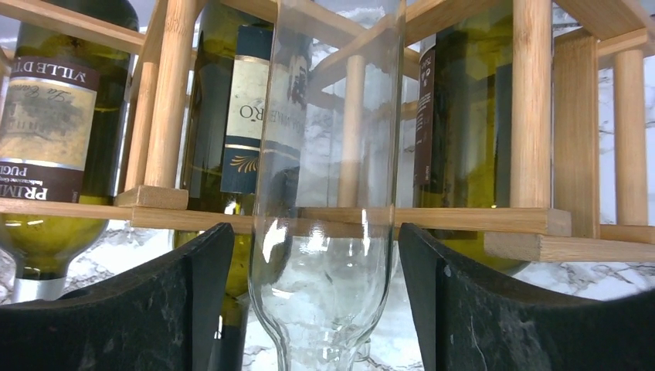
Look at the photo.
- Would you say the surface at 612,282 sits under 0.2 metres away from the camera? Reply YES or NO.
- NO.
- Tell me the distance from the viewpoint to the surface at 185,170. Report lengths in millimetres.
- About 191 millimetres from the camera.
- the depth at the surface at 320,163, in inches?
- Its depth is about 4.9 inches.
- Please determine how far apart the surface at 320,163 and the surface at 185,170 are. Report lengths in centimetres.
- I'd say 10.3 centimetres.
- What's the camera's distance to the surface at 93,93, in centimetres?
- About 24.3 centimetres from the camera.
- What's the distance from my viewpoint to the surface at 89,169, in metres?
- 0.245 metres or so.
